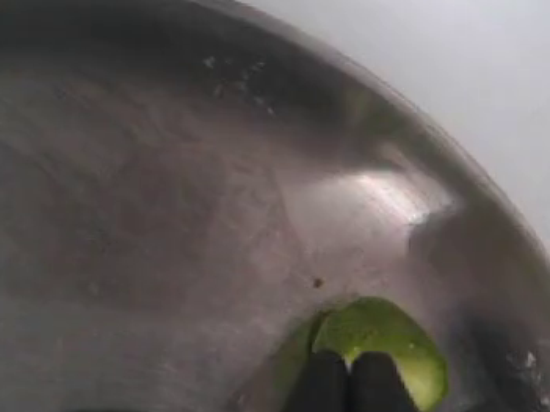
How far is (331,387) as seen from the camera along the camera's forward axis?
10.1 cm

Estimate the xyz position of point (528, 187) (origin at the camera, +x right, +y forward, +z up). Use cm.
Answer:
(6.3, 18.7, 0.5)

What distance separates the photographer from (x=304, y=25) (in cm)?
17.0

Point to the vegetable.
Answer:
(392, 337)

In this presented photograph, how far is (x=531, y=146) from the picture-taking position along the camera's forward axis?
0.190 metres

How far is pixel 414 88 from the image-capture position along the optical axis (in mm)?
178

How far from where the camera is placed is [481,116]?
185 millimetres

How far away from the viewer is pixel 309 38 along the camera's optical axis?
17.0cm

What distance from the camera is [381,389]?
10.0 cm

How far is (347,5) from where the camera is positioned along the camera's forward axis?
17.5cm

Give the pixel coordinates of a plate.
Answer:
(77, 176)
